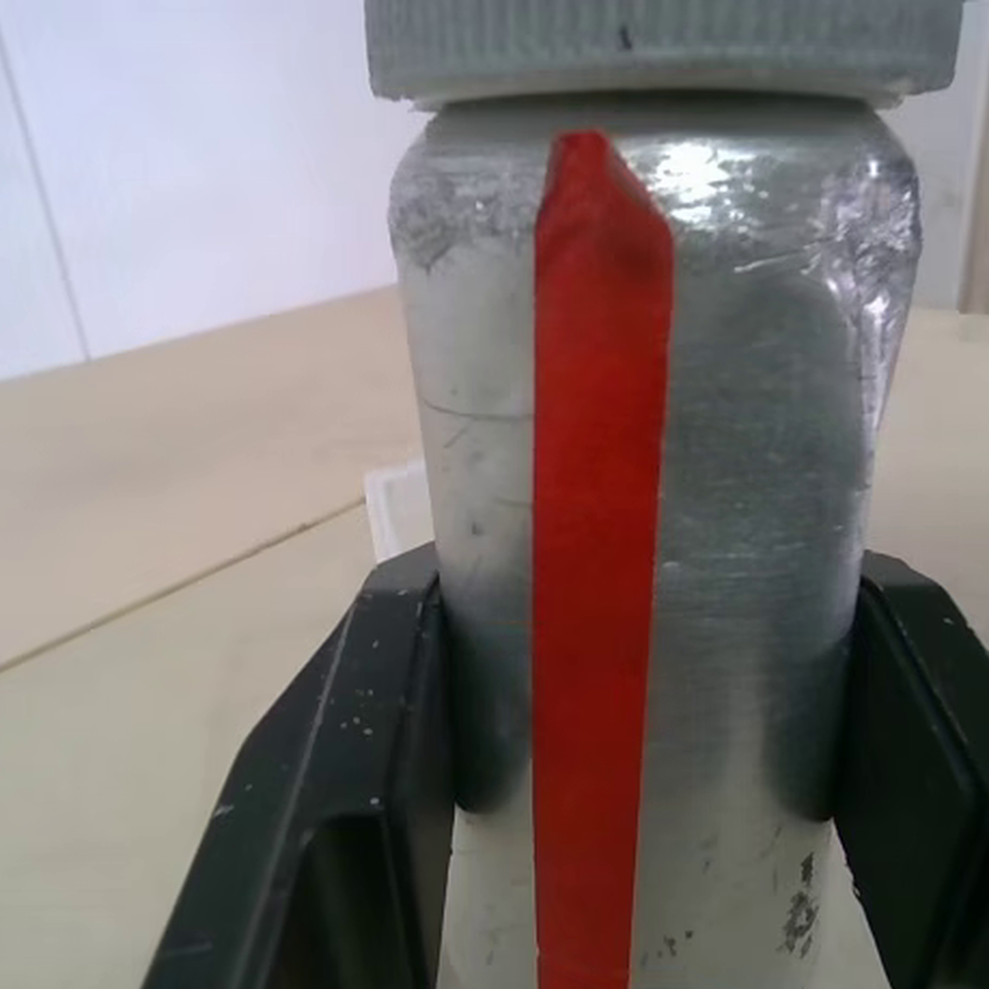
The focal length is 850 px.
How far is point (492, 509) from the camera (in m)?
0.069
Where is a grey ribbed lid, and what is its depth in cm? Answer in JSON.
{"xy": [438, 52], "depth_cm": 6.1}
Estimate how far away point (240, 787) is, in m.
0.063
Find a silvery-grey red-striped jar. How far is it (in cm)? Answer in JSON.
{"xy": [783, 192], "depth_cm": 6.0}
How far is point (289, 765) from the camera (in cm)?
6.3
